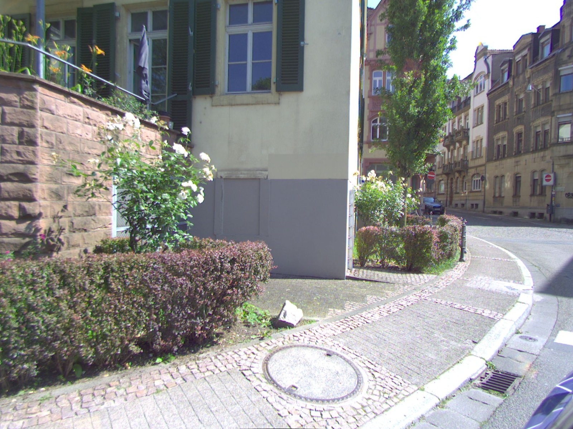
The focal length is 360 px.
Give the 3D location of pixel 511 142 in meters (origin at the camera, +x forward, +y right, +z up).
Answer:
(32.19, 20.22, 6.29)

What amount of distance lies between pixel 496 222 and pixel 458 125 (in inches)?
917

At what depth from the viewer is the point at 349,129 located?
6210 mm

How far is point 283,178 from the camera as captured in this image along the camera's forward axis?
6.46 m

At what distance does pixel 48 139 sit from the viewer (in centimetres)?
373

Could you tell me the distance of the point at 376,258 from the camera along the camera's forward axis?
809 centimetres

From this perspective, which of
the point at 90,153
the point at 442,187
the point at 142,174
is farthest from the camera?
the point at 442,187

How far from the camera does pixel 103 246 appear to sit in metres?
4.41

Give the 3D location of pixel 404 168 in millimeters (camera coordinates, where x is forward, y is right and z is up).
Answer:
(12362, 4106, 1533)

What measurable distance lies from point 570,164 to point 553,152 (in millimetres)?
1318

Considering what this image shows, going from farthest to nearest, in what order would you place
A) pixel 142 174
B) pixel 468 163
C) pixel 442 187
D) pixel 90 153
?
pixel 442 187
pixel 468 163
pixel 90 153
pixel 142 174

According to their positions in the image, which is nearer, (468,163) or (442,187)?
(468,163)

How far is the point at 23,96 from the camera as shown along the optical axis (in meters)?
3.55

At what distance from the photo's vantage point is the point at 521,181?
31.2 metres

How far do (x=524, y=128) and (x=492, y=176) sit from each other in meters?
5.91

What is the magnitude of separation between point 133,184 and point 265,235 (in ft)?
10.5

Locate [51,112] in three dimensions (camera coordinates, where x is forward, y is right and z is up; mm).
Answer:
(3778, -2528, 1053)

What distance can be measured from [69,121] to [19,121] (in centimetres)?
55

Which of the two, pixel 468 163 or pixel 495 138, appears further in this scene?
pixel 468 163

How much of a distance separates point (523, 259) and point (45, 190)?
36.3 feet

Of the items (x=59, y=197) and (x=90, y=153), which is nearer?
(x=59, y=197)

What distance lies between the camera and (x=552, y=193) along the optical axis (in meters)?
26.7

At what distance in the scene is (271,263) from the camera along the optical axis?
6.53 meters
